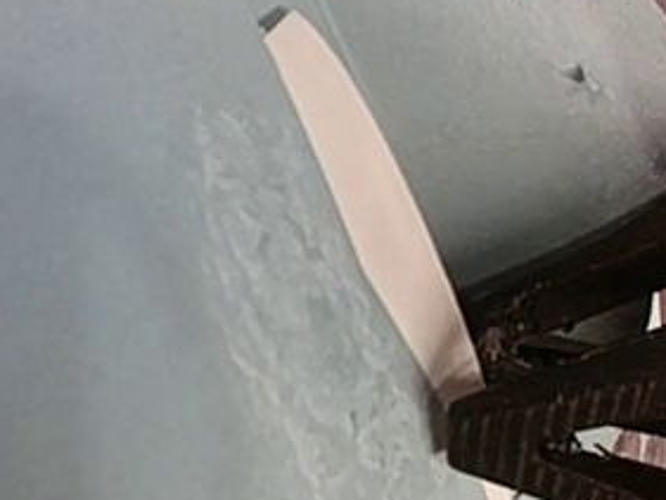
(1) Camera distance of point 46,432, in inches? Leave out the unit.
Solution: 3.3
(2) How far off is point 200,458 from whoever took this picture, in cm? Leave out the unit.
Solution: 10.2
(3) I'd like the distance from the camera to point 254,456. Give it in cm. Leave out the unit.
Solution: 11.0
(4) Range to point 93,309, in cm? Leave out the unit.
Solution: 9.0
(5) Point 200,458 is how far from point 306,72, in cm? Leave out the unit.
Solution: 6.1
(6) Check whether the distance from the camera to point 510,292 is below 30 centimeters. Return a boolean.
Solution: True
